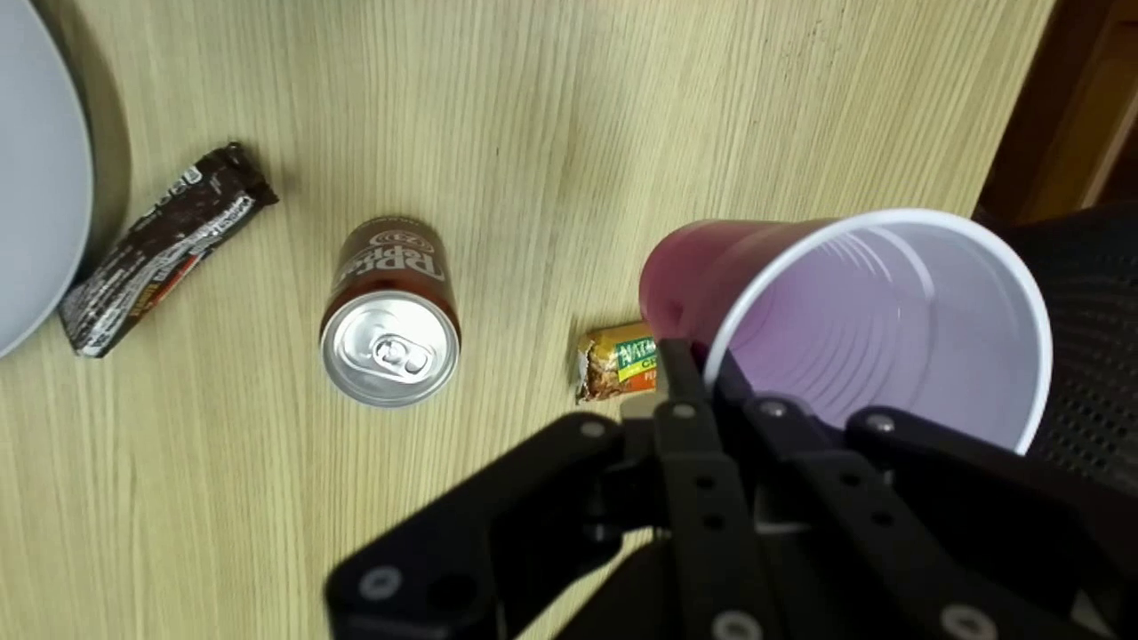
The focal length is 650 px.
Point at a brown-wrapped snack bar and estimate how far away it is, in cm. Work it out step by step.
Position in the image: (169, 253)
Edges: (66, 334), (256, 163)
Size in pixels = √((256 - 66)² + (334 - 163)²) = 256 px
Physical size ≈ 12.5 cm
Depth = focal length · physical size / size in pixels = 650 · 12.5 / 256 = 31.7 cm
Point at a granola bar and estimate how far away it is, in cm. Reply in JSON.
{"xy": [618, 360], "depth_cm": 39.5}
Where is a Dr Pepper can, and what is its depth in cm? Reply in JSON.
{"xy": [392, 311], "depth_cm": 26.1}
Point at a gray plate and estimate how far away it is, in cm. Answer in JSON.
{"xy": [36, 178], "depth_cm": 30.1}
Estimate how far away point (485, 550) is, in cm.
9.2
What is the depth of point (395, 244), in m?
0.301
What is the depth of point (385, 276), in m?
0.268
